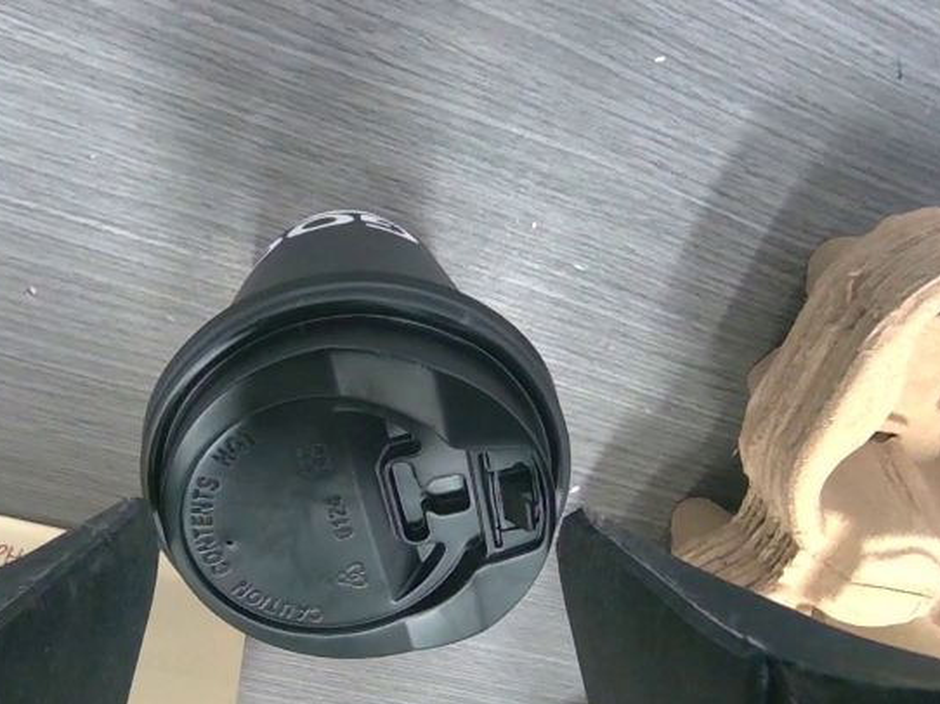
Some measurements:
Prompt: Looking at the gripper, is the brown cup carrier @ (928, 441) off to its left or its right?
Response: Right.

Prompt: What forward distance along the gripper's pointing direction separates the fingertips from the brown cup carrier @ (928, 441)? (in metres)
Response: 0.074 metres.

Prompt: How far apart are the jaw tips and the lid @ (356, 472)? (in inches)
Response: 0.7 inches.

